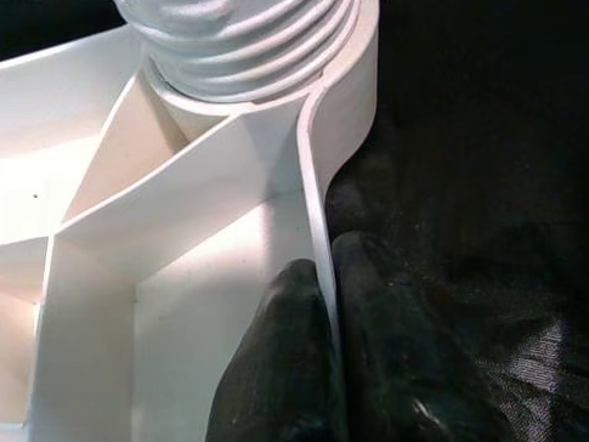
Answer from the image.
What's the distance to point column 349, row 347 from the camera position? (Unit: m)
0.071 metres.
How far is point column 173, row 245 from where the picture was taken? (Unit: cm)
14.8 centimetres.
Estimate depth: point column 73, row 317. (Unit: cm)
12.5 centimetres.
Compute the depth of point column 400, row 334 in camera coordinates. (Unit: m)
0.065 metres.
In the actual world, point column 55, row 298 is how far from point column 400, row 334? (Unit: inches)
3.6 inches.
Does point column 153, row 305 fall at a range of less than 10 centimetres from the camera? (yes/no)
No.
